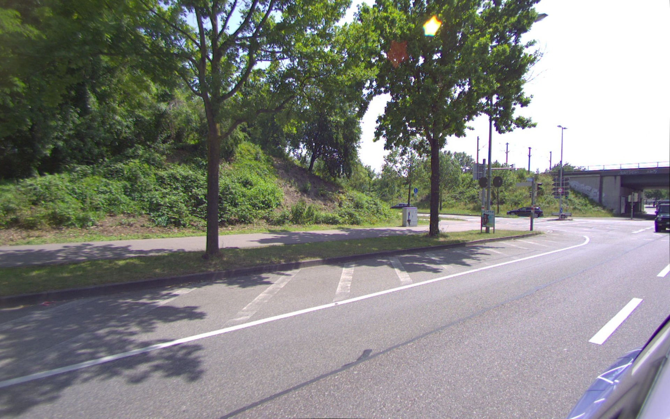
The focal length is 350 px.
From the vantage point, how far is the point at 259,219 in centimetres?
1675

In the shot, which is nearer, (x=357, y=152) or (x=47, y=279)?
(x=47, y=279)

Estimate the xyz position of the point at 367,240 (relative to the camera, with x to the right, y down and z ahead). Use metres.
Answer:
(1.44, 1.30, 13.26)

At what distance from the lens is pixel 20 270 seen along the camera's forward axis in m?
6.88

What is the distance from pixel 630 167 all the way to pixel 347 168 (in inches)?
2045

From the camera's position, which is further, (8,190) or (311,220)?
(311,220)

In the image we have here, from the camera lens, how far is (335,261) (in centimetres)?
937

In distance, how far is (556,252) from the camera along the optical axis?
11629 mm

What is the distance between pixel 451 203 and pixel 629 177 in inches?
1070

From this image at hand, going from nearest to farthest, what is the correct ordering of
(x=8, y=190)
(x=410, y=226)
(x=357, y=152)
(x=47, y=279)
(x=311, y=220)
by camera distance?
(x=47, y=279), (x=8, y=190), (x=311, y=220), (x=410, y=226), (x=357, y=152)

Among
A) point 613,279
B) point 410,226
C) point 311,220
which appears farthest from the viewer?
point 410,226

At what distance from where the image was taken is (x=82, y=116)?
1631cm

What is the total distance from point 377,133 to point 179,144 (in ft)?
36.9

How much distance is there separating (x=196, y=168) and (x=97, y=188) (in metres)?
4.88

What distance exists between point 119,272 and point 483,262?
28.6ft

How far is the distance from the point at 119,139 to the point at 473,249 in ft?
61.0

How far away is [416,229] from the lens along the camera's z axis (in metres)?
18.3

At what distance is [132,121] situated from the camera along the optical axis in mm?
18429

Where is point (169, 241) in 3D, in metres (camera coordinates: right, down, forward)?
(-5.21, 1.11, 11.18)

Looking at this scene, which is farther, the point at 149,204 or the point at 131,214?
the point at 149,204

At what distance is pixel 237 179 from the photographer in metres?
18.7

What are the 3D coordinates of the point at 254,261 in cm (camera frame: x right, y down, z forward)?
(-181, 129, 824)

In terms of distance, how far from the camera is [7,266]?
719 cm
